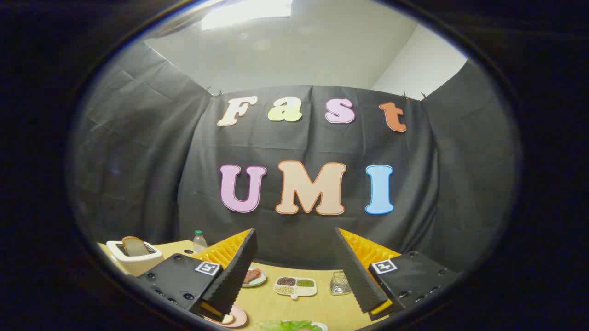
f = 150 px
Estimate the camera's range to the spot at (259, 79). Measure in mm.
approx. 1659 mm
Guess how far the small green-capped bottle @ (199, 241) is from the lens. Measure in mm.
approx. 441 mm
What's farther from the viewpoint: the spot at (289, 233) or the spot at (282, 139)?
the spot at (282, 139)
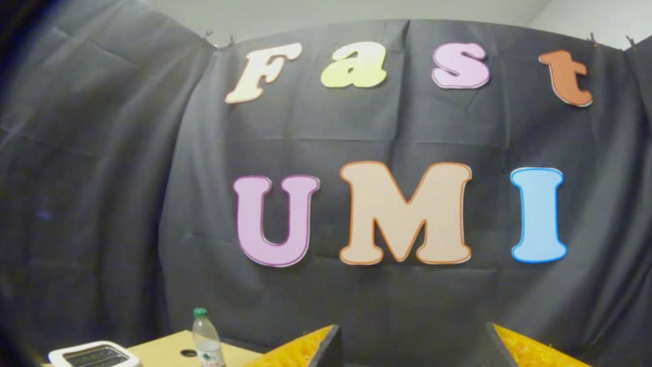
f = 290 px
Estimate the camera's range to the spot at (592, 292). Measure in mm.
approx. 483 mm
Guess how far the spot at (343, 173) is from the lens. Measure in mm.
approx. 811 mm
